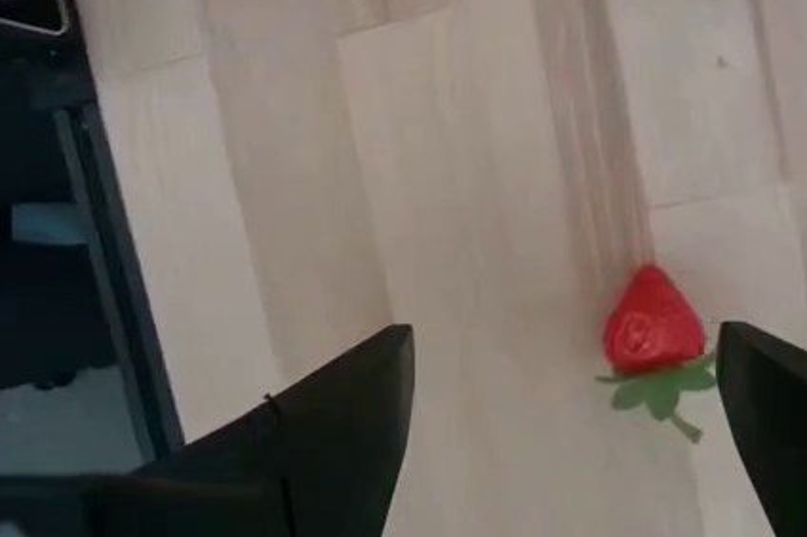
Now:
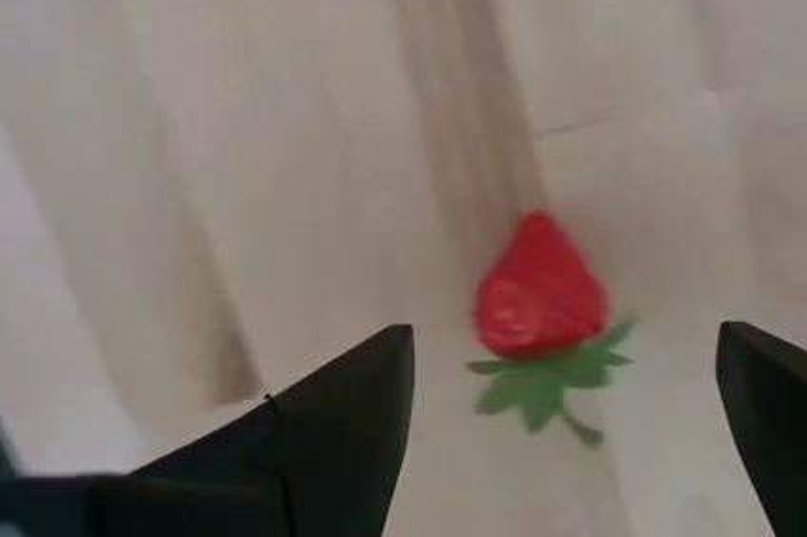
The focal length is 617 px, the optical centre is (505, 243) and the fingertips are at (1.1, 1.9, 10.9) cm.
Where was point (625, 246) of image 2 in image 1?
[715, 293]
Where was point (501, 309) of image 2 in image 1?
[633, 331]
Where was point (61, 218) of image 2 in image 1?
[267, 244]
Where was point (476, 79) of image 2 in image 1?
[610, 168]
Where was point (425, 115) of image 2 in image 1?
[569, 190]
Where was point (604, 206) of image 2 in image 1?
[699, 263]
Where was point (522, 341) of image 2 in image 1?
[648, 355]
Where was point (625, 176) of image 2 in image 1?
[715, 242]
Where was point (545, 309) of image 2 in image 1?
[665, 333]
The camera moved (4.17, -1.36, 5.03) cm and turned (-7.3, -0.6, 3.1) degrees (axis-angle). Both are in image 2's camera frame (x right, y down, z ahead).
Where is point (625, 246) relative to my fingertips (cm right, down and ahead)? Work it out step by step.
Match in image 1: (715, 293)
Lens distortion: small
Corrected for the turn = (715, 293) rotated by (7.3, 0.6, -3.1) degrees = (722, 203)
Shift in x = 722 − 625 = 97 px
Pixels from centre = 722 − 505 = 217 px
Depth = (focal length × move right − pixels from centre × move ahead) / shift = (617 × 4.17 − 217 × 5.03) / 97 = (2572.89 − 1091.51) / 97 = 1481.38 / 97 = 15.3 cm
Right of the camera = (x − centre x) × depth / focal length = (625 − 505) × 15.3 / 617 = 3.0 cm
Down from the camera = (y − centre y) × depth / focal length = (246 − 243) × 15.3 / 617 = 0.1 cm
From the fingertips = (right, down, depth) − fingertips = (3.0, 0.1, 15.3) − (1.1, 1.9, 10.9) = (1.9, -1.8, 4.4) cm
Between the fingers? no
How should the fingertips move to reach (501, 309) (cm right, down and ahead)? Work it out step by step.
Match in image 1: (633, 331)
Lens distortion: small
Corrected for the turn = (633, 331) rotated by (7.3, 0.6, -3.1) degrees = (641, 245)
Shift in x = 641 − 501 = 140 px
Pixels from centre = 641 − 505 = 136 px
Depth = (focal length × move right − pixels from centre × move ahead) / shift = (617 × 4.17 − 136 × 5.03) / 140 = (2572.89 − 684.08) / 140 = 1888.81 / 140 = 13.5 cm
Right of the camera = (x − centre x) × depth / focal length = (501 − 505) × 13.5 / 617 = -0.1 cm
Down from the camera = (y − centre y) × depth / focal length = (309 − 243) × 13.5 / 617 = 1.4 cm
From the fingertips = (right, down, depth) − fingertips = (-0.1, 1.4, 13.5) − (1.1, 1.9, 10.9) = (-1.2, -0.5, 2.6) cm
Between the fingers? no
